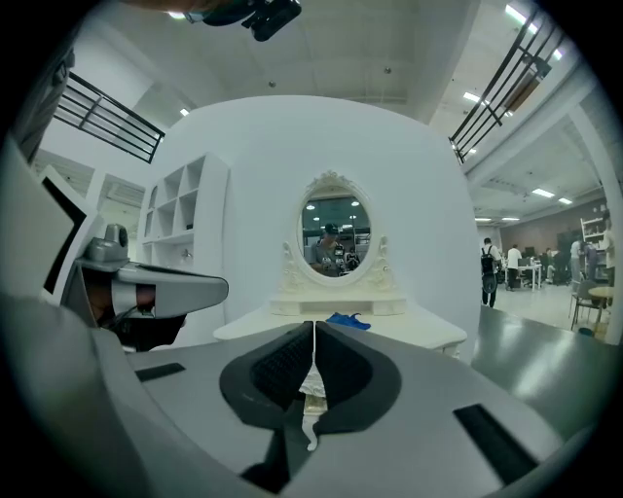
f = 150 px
Compute the depth of the spot at (x=395, y=195) in camera coordinates. In meters, please. -> about 0.806 metres
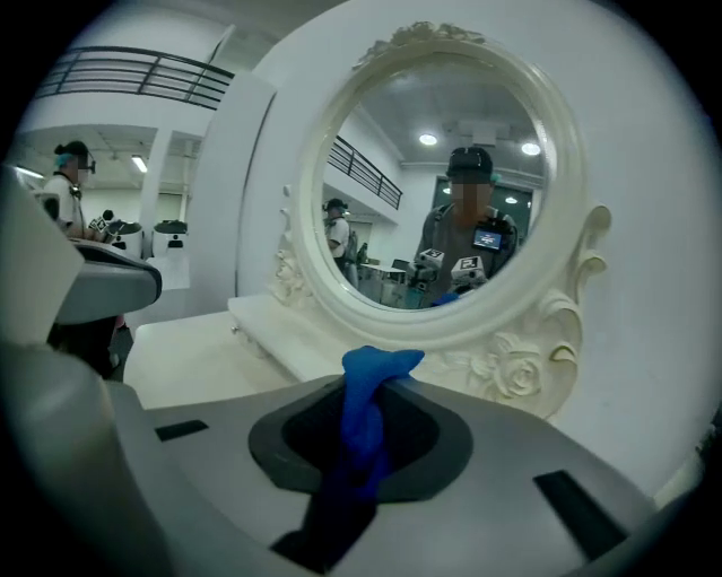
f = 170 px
Compute the depth of the spot at (x=325, y=309) in camera coordinates. In meters, please. -> about 0.336 metres
